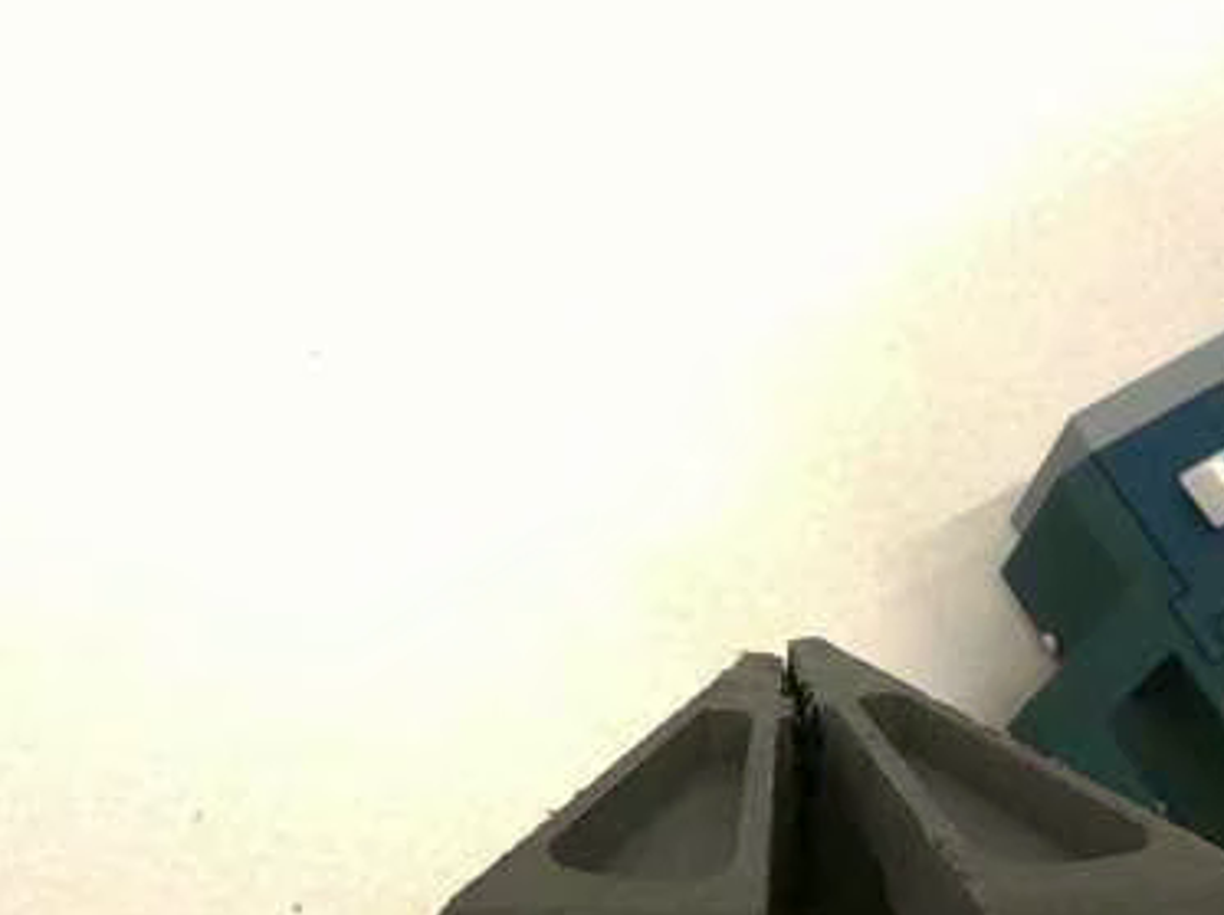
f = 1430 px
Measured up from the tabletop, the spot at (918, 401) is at 0mm.
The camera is 408mm above the tabletop.
